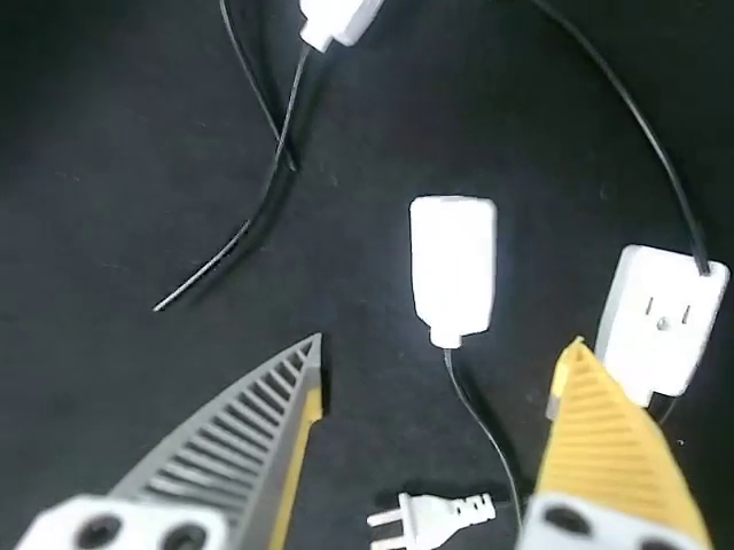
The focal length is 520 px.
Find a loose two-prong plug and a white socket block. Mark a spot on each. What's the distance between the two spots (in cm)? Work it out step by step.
Loose two-prong plug: pixel (430, 517), depth ≈ 22.0 cm
White socket block: pixel (453, 267), depth ≈ 17.8 cm
Gap in the image plane ≈ 10.5 cm
Depth gap = 22.0 − 17.8 = 4.2 cm
Distance = √(gap in the image plane² + depth gap²) = √(10.5² + 4.2²) = 11.3 cm
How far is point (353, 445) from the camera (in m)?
0.224
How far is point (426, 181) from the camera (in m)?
0.206
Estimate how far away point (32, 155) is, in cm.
24.0
